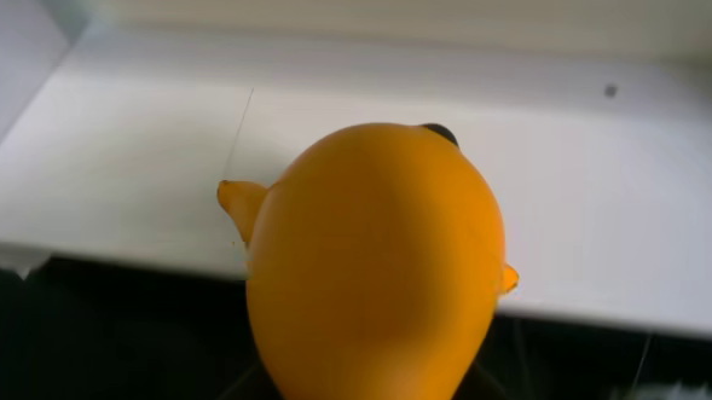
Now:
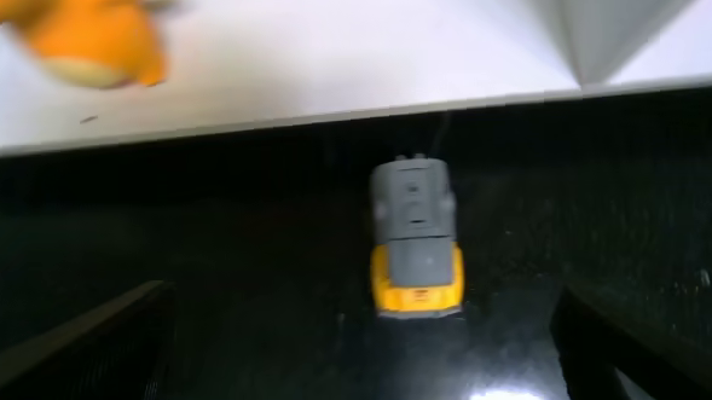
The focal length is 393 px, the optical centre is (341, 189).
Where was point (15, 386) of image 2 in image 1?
on the gripper
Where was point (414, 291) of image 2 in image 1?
out of view
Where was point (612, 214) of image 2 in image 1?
out of view
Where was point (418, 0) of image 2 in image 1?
[694, 206]
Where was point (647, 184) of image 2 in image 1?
out of view
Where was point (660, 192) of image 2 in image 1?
out of view
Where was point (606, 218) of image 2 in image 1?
out of view
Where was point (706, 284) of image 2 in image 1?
out of view
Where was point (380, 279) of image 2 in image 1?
out of view
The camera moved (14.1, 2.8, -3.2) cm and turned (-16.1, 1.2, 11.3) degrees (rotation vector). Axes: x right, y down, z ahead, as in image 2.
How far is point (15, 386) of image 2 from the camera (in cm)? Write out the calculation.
Same point in image 1: it moves with the camera, so can't triangulate
Estimated depth ≈ 5.8 cm
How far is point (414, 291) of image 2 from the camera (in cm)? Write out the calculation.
Same point in image 1: out of view, so can't triangulate
Estimated depth ≈ 24.3 cm
